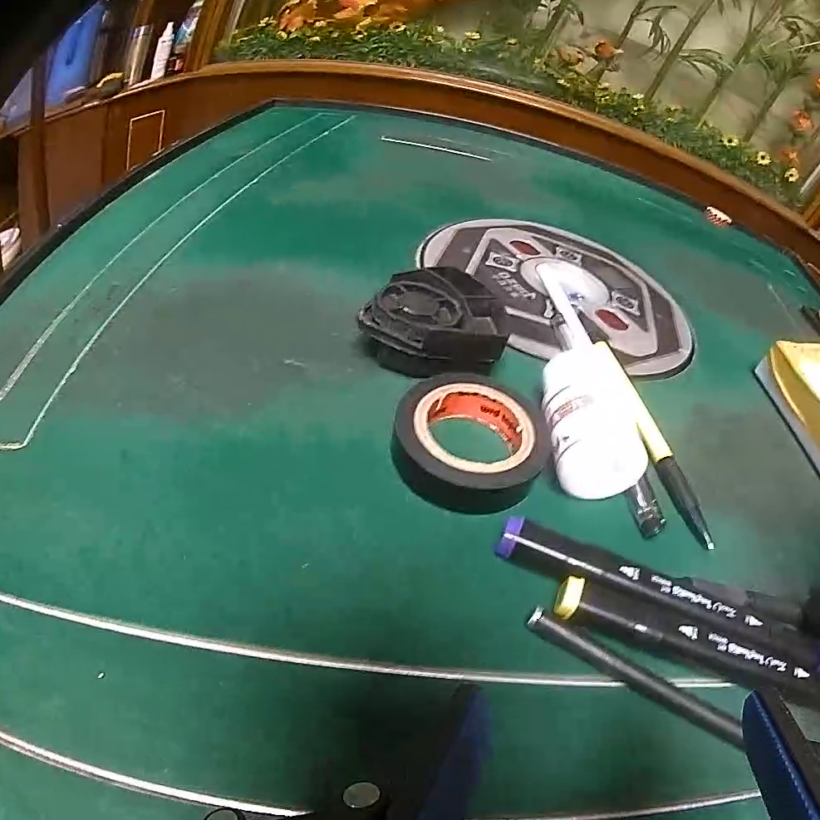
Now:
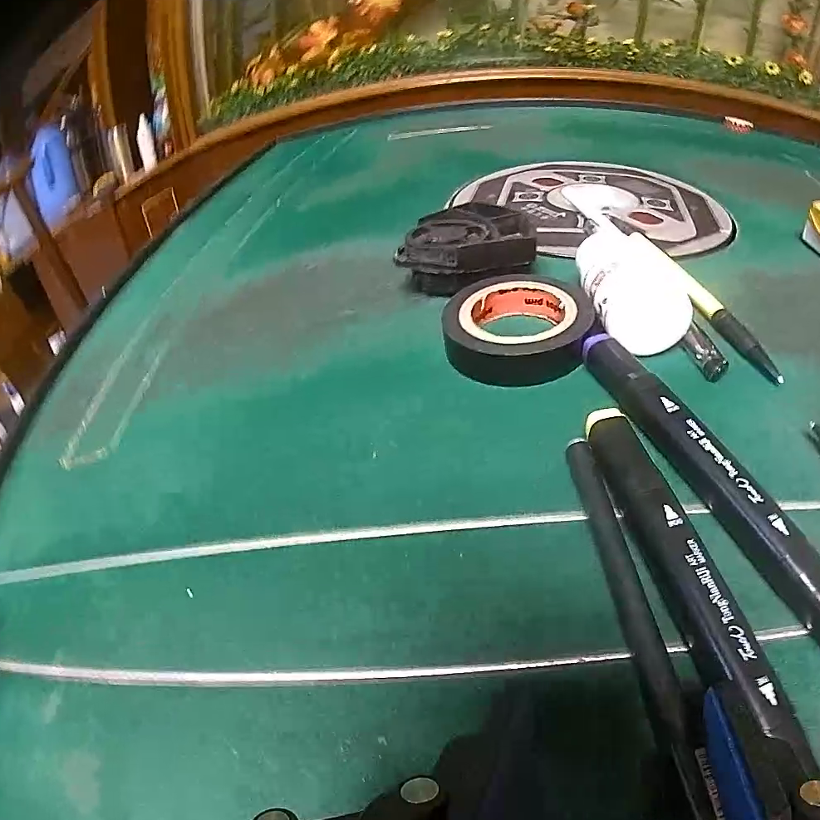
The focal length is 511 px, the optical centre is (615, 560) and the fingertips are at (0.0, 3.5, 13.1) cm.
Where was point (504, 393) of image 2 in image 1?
[446, 519]
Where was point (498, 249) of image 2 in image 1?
[467, 342]
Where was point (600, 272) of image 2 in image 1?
[568, 402]
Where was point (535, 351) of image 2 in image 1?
[486, 486]
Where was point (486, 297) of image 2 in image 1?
[445, 396]
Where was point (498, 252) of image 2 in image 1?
[467, 344]
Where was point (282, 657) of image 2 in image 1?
[195, 775]
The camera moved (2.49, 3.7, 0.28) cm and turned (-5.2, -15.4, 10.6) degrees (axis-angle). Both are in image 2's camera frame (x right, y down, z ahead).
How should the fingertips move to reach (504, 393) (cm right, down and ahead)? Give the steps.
Same point in image 1: (446, 519)
Lens distortion: too large to triangulate
Estimated depth ≈ 17.7 cm
Right of the camera ≈ -4.1 cm
Down from the camera ≈ -6.1 cm
From the fingertips = (right, down, depth) - fingertips = (-4.1, -6.1, 17.7) - (0.0, 3.5, 13.1) = (-4.1, -9.6, 4.6) cm
Between the fingers? no
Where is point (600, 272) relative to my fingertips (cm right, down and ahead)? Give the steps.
Same point in image 1: (568, 402)
Lens distortion: too large to triangulate
Estimated depth ≈ 18.0 cm
Right of the camera ≈ -0.6 cm
Down from the camera ≈ -11.5 cm
From the fingertips = (right, down, depth) - fingertips = (-0.6, -11.5, 18.0) - (0.0, 3.5, 13.1) = (-0.6, -15.0, 4.9) cm
Between the fingers? no
